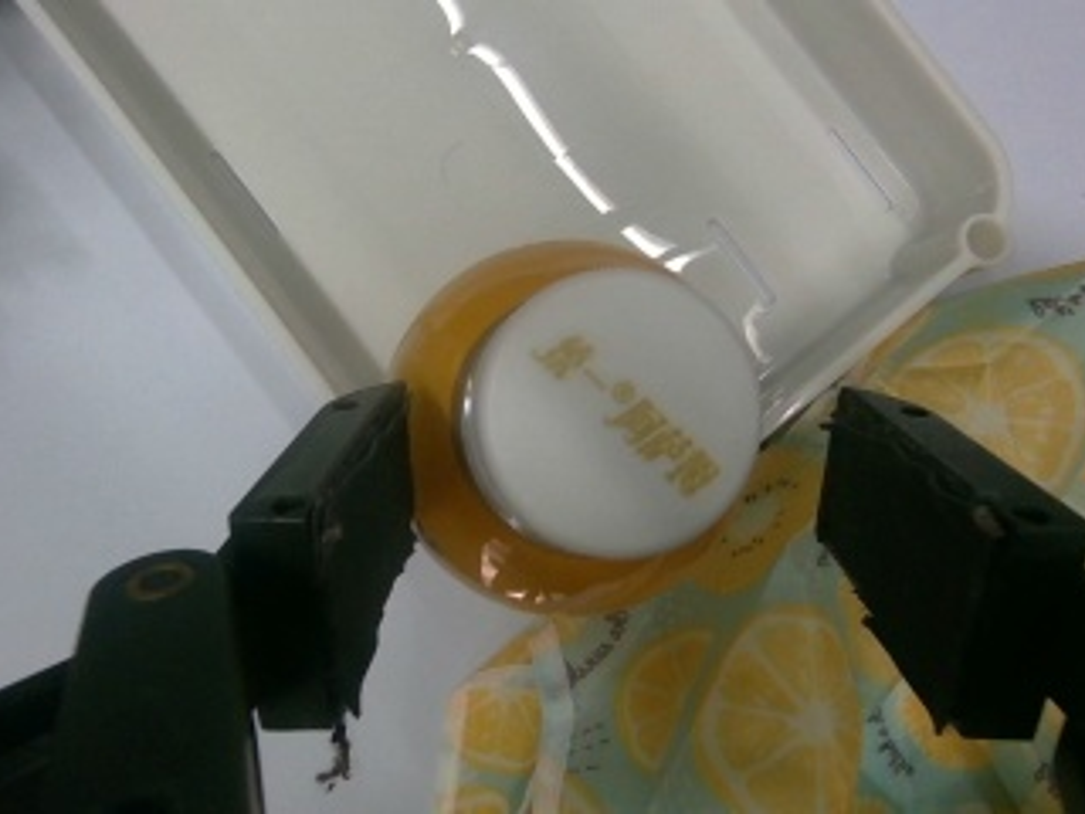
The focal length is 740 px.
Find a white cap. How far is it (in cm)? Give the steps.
Location: (612, 408)
Opposite edges: (466, 413), (757, 413)
Span in pixels = 757 - 466 = 291 px
Real span ≈ 4.1 cm
Depth = focal length · real span / span in pixels = 740 · 4.1 / 291 = 10.4 cm
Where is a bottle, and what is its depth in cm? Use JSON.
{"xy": [574, 364], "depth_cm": 9.7}
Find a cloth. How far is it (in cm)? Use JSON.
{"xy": [717, 700], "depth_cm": 15.8}
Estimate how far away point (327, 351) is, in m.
0.23
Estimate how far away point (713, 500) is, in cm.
9.9
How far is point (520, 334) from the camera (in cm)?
9.6
